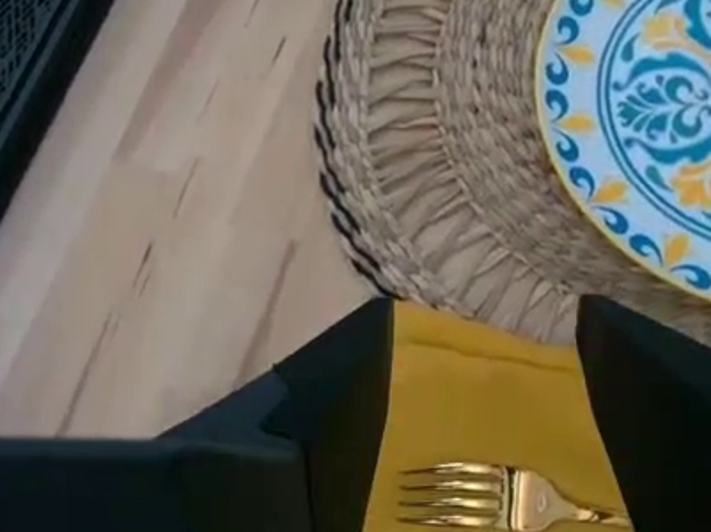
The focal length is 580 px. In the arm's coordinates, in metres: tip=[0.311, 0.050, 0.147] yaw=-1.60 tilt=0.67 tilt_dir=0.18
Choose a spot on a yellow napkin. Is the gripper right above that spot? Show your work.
Yellow napkin: pixel (477, 394)
Spot straight below the gripper: (520, 369)
Gap right in the picture ≈ -0.018 m
Gap up in the picture ≈ -0.010 m
Picture right, in the arm's axes = (cos(yaw), sin(yaw)) = (cos(-1.60), sin(-1.60)) = (-0.029, -1.000)
Picture up, in the arm's axes = (-sin(yaw), cos(yaw)) = (1.000, -0.029)
Move = gap right · picture right + gap up · picture up = -0.018 · (-0.029, -1.000) + (-0.010) · (1.000, -0.029) = (-0.009, 0.018) m
Target = tip + move = (0.311, 0.050) + (-0.009, 0.018) = (0.302, 0.068) m
Distance to move = √((-0.009)² + 0.018²) = 0.02012 m
Lined up (within 0.02 m)? 0.02012 ≥ 0.02, so no
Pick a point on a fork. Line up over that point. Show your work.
Fork: pixel (515, 497)
Spot straight below the gripper: (520, 369)
Gap right in the picture ≈ -0.005 m
Gap up in the picture ≈ -0.050 m
Picture right, in the arm's axes = (cos(yaw), sin(yaw)) = (cos(-1.60), sin(-1.60)) = (-0.029, -1.000)
Picture up, in the arm's axes = (-sin(yaw), cos(yaw)) = (1.000, -0.029)
Move = gap right · picture right + gap up · picture up = -0.005 · (-0.029, -1.000) + (-0.050) · (1.000, -0.029) = (-0.050, 0.006) m
Target = tip + move = (0.311, 0.050) + (-0.050, 0.006) = (0.261, 0.056) m
Distance to move = √((-0.050)² + 0.006²) = 0.050 m
Lined up to begin with (within 0.02 m)? 0.050 ≥ 0.02, so no
